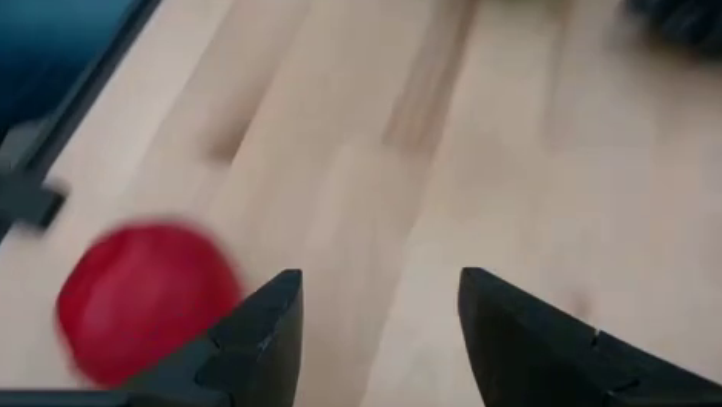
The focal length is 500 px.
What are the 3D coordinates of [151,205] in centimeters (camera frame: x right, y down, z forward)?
(-10.0, 0.1, 23.0)

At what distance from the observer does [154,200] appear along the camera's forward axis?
23.2cm

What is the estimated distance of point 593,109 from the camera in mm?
244

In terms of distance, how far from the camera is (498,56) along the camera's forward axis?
26.2 centimetres

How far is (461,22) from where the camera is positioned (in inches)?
10.77

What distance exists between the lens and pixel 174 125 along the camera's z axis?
0.825 feet

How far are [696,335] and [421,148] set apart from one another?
0.436 ft

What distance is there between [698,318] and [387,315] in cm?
12.0

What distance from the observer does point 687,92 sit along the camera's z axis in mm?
246

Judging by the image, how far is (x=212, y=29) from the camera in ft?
0.92

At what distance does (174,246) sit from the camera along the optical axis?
0.17 meters

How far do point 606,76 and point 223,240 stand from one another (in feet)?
0.67

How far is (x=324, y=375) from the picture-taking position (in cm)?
19.3

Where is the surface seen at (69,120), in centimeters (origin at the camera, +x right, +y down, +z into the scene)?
(-15.6, -4.5, 25.6)

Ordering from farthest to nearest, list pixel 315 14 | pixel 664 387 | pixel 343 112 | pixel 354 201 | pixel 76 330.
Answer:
1. pixel 315 14
2. pixel 343 112
3. pixel 354 201
4. pixel 76 330
5. pixel 664 387

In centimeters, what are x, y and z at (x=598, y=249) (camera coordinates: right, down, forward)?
(9.9, 1.9, 21.3)

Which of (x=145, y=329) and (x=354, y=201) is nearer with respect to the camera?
(x=145, y=329)

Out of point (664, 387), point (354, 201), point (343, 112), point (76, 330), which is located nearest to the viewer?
point (664, 387)

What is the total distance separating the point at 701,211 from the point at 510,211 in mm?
80

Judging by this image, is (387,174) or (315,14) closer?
(387,174)

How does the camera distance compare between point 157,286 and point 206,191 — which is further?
point 206,191

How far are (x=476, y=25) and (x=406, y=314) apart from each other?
6.43 inches

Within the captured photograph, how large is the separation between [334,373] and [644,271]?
0.435 ft
